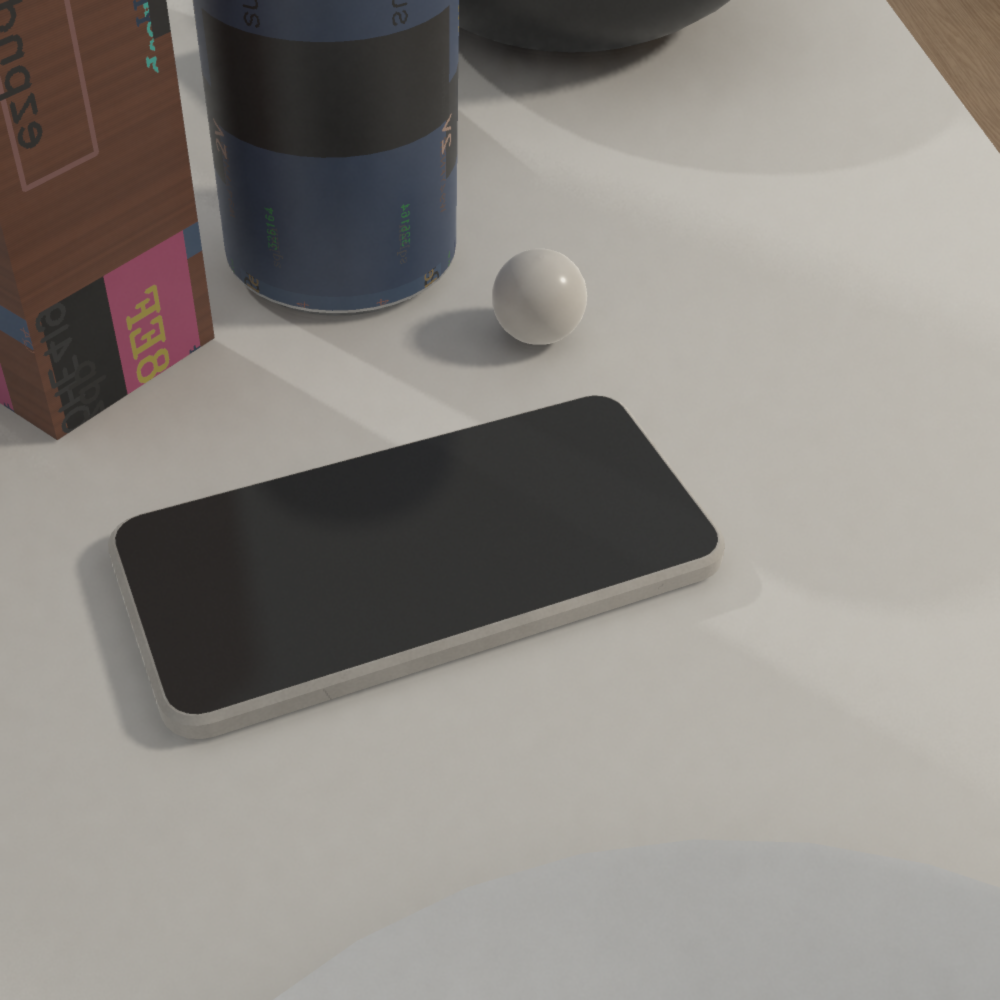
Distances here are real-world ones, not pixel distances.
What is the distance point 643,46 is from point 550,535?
11.37 inches

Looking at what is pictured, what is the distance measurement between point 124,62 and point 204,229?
0.119 meters

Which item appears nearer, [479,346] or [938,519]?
[938,519]

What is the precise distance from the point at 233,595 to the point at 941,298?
24.9 centimetres

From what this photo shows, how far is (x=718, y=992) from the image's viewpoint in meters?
0.258

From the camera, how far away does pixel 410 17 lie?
1.184ft

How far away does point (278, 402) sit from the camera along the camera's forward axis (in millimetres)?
393

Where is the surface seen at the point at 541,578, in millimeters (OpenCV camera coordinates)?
(10, 19, 336)

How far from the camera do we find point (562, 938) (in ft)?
0.853

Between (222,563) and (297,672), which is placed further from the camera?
(222,563)

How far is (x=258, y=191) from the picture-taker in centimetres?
39.3

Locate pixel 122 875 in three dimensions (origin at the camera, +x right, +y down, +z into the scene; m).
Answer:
(-0.078, 0.078, 0.285)

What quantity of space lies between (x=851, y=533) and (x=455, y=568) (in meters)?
0.107

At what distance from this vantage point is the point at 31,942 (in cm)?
27.3

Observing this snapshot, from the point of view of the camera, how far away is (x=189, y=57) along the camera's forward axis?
538 millimetres

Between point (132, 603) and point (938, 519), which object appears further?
point (938, 519)

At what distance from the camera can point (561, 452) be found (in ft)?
1.211
